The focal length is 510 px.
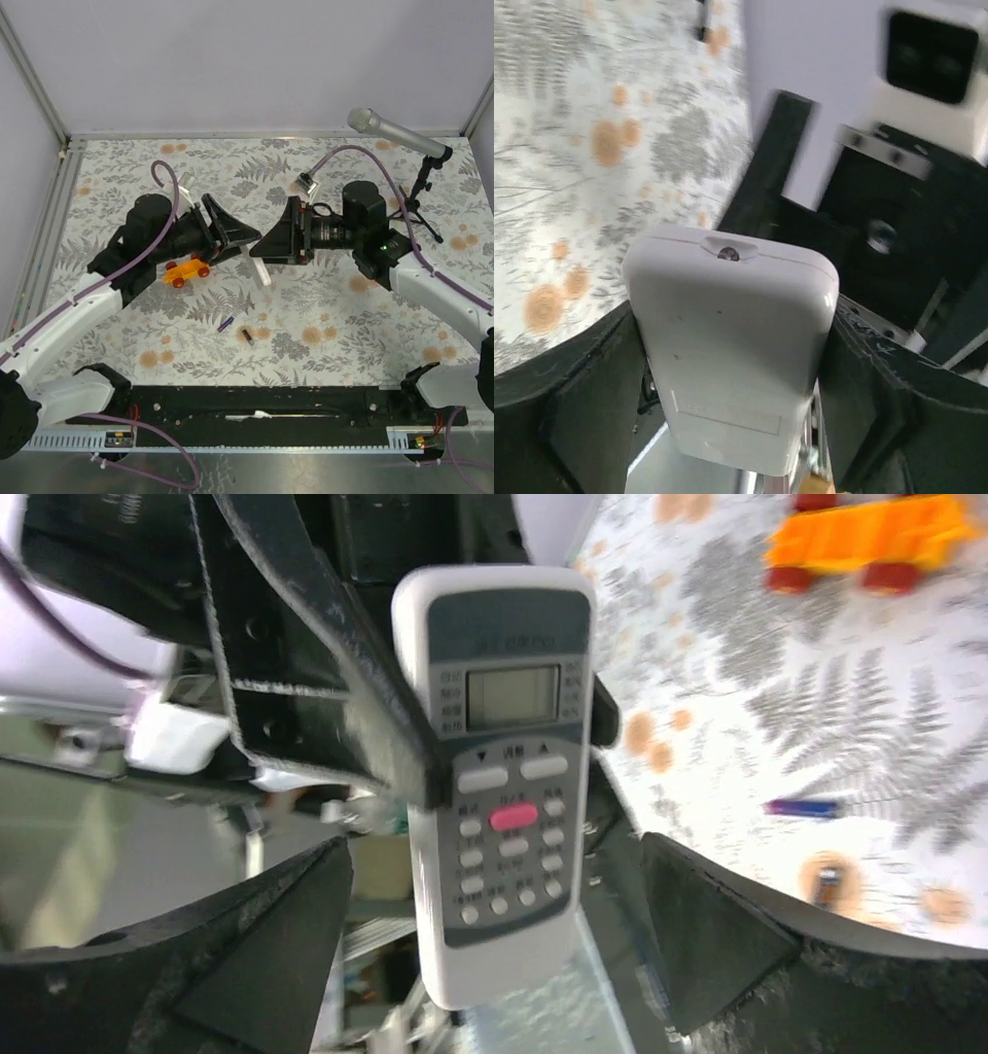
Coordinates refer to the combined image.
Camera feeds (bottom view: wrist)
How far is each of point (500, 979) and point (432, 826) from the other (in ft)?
0.20

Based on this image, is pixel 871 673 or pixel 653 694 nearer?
pixel 871 673

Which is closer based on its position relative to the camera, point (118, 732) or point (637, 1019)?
point (637, 1019)

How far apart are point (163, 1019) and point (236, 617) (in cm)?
11.1

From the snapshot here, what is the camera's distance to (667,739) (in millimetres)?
441

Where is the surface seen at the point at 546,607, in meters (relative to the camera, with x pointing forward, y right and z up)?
(0.126, 0.012, 0.043)

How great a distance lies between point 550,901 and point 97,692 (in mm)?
825

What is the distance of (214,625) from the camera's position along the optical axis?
0.14m

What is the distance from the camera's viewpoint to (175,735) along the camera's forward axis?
1.231ft

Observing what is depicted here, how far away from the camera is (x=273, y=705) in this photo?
0.15 m

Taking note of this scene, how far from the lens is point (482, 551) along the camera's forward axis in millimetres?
168

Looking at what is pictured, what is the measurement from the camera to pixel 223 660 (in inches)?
5.62

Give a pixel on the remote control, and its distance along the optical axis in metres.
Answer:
[500,785], 0.138 metres

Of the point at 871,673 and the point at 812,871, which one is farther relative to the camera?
the point at 812,871

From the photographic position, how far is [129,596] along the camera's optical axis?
198 millimetres

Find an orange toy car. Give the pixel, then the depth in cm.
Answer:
(872, 539), 27.4 cm

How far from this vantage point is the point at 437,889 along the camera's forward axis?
0.467 ft

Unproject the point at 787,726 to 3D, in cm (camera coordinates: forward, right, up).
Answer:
(33.6, 19.4, 3.6)
